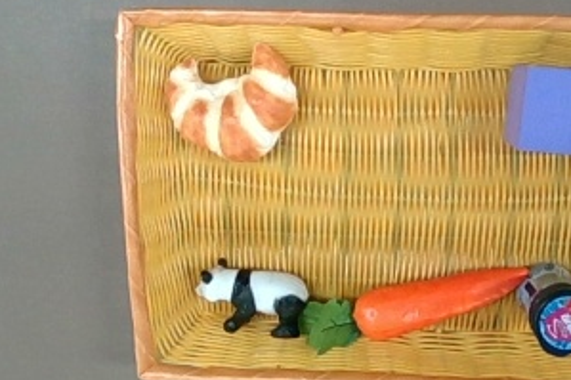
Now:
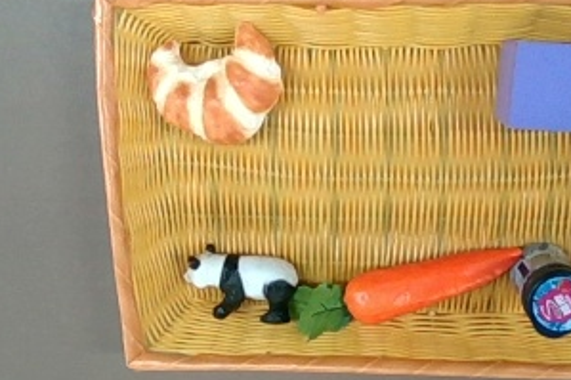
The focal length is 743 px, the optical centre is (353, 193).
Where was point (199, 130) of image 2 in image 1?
[215, 147]
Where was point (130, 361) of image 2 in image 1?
[142, 373]
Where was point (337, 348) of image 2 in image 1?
[345, 363]
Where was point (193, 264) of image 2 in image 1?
[205, 278]
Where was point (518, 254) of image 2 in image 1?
[525, 274]
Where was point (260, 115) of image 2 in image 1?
[275, 133]
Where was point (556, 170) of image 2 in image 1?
[563, 192]
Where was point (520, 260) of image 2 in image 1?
[527, 280]
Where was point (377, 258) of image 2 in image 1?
[386, 275]
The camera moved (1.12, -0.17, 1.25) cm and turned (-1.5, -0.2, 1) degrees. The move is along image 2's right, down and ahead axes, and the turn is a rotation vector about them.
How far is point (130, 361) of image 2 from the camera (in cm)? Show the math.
In image 1: (142, 373)
Lens distortion: small
Corrected for the turn = (142, 373) rotated by (1.5, 0.2, -1) degrees = (149, 356)
Parallax in x = 149 − 130 = 19 px
Pixels from centre = 149 − 353 = -204 px
Depth = (focal length × move right − pixels from centre × move ahead) / parallax = (743 × 1.12 − (-204) × 1.25) / 19 = (832.16 − (-255)) / 19 = 1087.16 / 19 = 57.2 cm
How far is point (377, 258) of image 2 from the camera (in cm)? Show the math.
In image 1: (386, 275)
Lens distortion: small
Corrected for the turn = (386, 275) rotated by (1.5, 0.2, -1) degrees = (390, 255)
Parallax in x = 390 − 377 = 13 px
Pixels from centre = 390 − 353 = 37 px
Depth = (focal length × move right − pixels from centre × move ahead) / parallax = (743 × 1.12 − 37 × 1.25) / 13 = (832.16 − 46.25) / 13 = 785.91 / 13 = 60.5 cm
